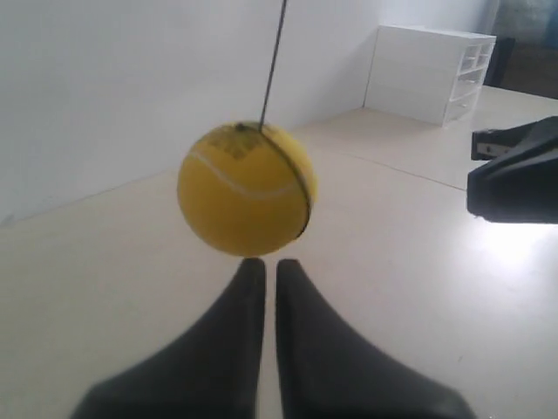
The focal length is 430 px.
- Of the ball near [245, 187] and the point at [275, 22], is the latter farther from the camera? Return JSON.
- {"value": true}
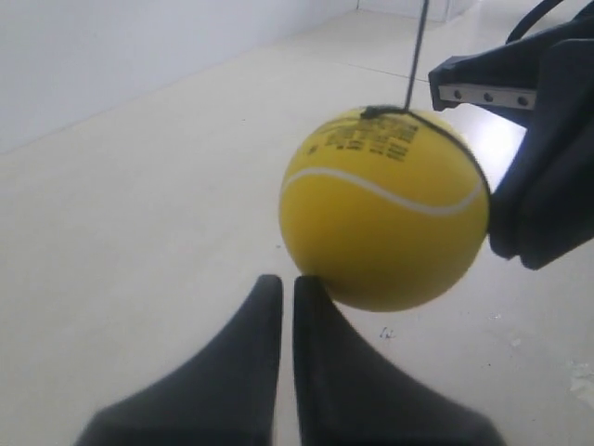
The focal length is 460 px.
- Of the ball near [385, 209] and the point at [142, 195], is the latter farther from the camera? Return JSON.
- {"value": true}
